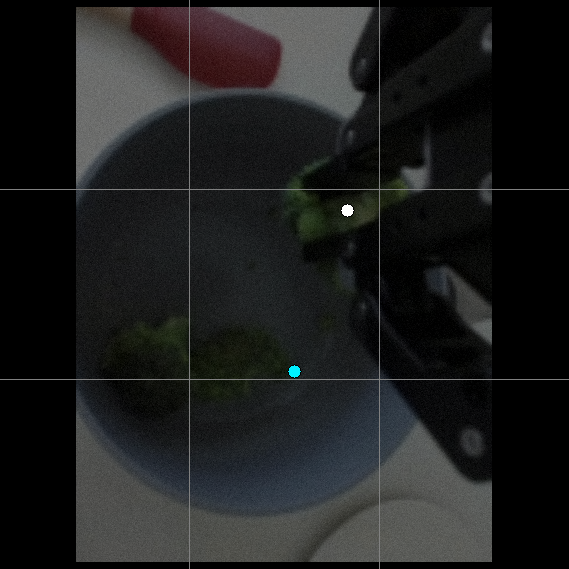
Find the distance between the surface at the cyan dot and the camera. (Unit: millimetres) 313
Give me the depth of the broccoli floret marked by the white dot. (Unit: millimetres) 165
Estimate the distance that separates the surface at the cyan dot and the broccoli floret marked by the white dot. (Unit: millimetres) 176
